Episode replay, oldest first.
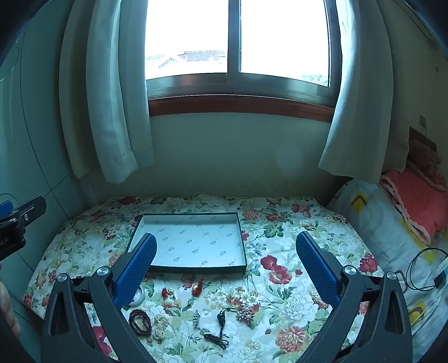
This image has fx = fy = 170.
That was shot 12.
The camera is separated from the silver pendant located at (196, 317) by 29.2 cm.
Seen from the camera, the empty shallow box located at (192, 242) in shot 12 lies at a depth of 49.2 cm.
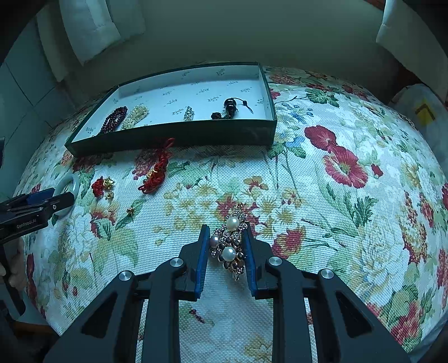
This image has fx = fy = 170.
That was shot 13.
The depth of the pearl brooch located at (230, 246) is 11.3 cm.
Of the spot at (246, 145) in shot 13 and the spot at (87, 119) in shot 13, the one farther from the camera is the spot at (87, 119) in shot 13.
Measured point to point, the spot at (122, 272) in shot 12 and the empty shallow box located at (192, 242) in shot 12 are 43.9 cm apart.
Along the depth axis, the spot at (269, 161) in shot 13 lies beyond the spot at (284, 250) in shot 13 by 4.9 cm.
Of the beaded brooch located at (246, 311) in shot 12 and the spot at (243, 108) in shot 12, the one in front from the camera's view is the beaded brooch located at (246, 311) in shot 12.
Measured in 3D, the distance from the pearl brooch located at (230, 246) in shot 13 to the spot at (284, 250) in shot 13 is 4.5 cm.
